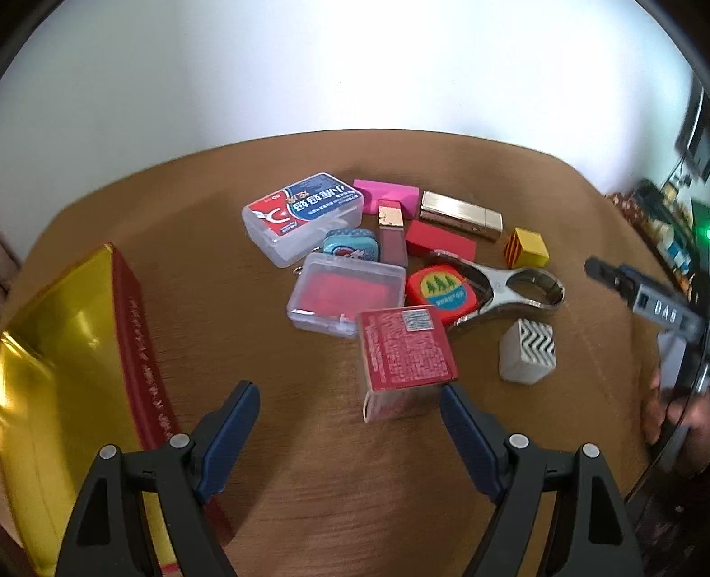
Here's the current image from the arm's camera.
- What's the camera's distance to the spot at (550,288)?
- ~8.9 inches
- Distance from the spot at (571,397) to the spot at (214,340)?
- ~12.4 inches
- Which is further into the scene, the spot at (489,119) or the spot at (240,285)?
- the spot at (489,119)
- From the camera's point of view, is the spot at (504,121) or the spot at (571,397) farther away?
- the spot at (504,121)
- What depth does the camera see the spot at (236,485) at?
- ~5.4 inches
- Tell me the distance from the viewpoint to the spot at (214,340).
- ~8.0 inches
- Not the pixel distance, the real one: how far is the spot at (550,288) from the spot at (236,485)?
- ~12.3 inches
